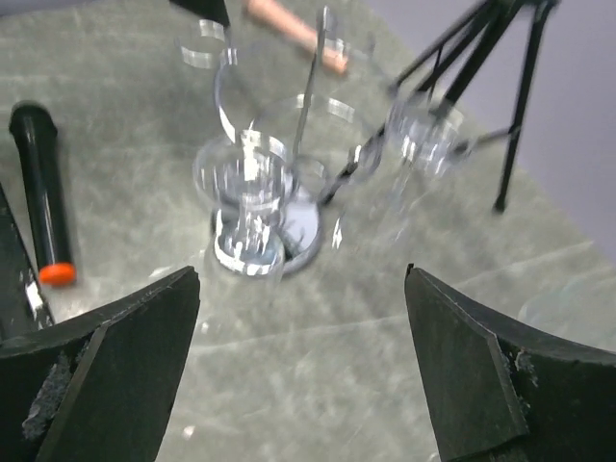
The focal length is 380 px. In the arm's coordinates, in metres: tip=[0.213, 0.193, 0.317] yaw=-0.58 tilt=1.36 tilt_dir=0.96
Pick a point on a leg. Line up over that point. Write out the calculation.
Leg: pixel (537, 26)
Going straight down, the gripper lands at: (265, 374)
Error right in the picture ≈ 0.230 m
Error up in the picture ≈ 0.292 m
Picture right, in the arm's axes = (cos(yaw), sin(yaw)) = (cos(-0.58), sin(-0.58)) = (0.836, -0.548)
Picture up, in the arm's axes = (-sin(yaw), cos(yaw)) = (0.548, 0.836)
Move = error right × picture right + error up × picture up = 0.230 × (0.836, -0.548) + 0.292 × (0.548, 0.836) = (0.352, 0.118) m
Goal = tip + move = (0.213, 0.193) + (0.352, 0.118) = (0.565, 0.311) m
Distance to move = √(0.352² + 0.118²) = 0.371 m
Lined up before moving (within 0.02 m)? 0.371 ≥ 0.02, so no
